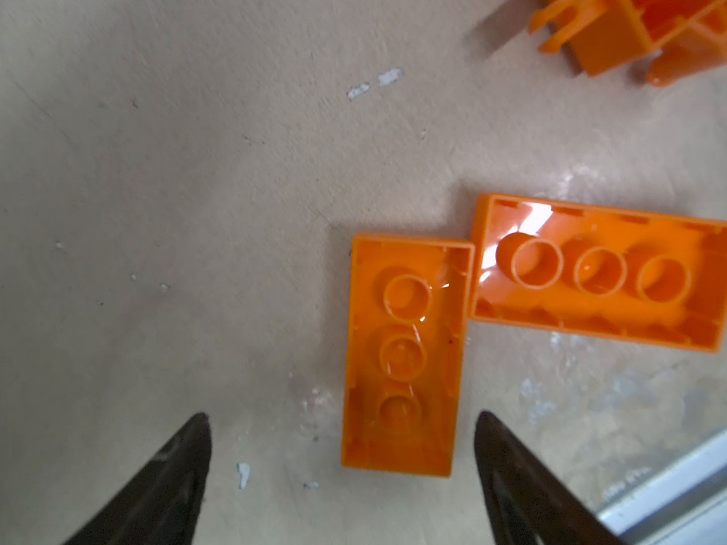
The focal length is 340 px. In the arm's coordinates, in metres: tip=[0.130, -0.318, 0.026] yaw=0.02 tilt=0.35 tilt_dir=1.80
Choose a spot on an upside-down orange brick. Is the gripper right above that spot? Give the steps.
Upside-down orange brick: at (404, 356)
Where the gripper would land: (340, 415)
Gap right in the image ≈ 0.019 m
Gap up in the image ≈ 0.019 m
Image right, in the arm's axes = (cos(yaw), sin(yaw)) = (cos(0.02), sin(0.02)) = (1.000, 0.020)
Image up, in the arm's axes = (-sin(yaw), cos(yaw)) = (-0.020, 1.000)
Move = gap right × image right + gap up × image up = 0.019 × (1.000, 0.020) + 0.019 × (-0.020, 1.000) = (0.019, 0.019) m
New position = tip + move = (0.130, -0.318) + (0.019, 0.019) = (0.149, -0.299) m
Distance to move = √(0.019² + 0.019²) = 0.027 m
Lined up (within 0.02 m)? 0.027 ≥ 0.02, so no
